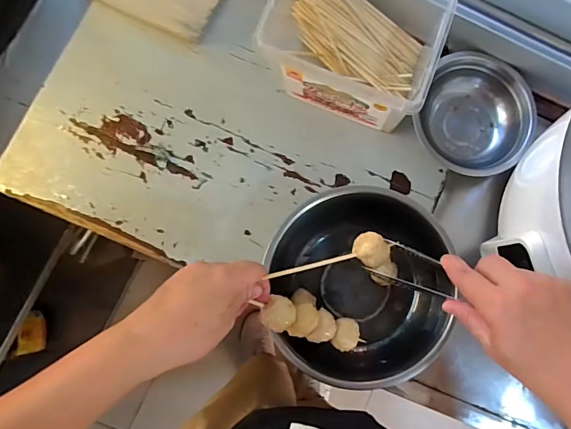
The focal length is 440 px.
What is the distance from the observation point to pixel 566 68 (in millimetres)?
499

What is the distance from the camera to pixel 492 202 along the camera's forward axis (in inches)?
23.76

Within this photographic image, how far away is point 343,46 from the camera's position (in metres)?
0.556

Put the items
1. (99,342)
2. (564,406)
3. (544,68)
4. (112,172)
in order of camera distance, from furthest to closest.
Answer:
1. (112,172)
2. (544,68)
3. (99,342)
4. (564,406)

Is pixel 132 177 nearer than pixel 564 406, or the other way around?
pixel 564 406

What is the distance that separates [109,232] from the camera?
1.953 feet

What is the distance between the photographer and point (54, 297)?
1277 mm

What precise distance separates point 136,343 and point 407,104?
0.354 meters

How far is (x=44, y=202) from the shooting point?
60.7cm

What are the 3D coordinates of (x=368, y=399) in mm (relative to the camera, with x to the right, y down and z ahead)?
(252, 553, 1247)

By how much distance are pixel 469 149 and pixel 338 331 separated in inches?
12.61

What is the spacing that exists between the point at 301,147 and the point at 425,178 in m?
0.173

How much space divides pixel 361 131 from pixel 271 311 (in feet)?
0.958

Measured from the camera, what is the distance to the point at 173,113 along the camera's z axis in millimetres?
615

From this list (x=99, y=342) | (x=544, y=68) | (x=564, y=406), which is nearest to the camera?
(x=564, y=406)

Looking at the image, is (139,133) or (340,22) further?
(139,133)

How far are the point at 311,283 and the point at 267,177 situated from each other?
0.498ft

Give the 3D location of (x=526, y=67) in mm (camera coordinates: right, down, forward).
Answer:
(317, -193, 536)

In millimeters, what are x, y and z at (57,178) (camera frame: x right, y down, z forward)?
(-275, -42, 614)

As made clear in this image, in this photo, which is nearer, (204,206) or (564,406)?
(564,406)

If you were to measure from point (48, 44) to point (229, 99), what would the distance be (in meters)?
0.240

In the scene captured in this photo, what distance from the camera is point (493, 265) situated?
0.343 meters

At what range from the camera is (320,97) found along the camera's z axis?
561mm
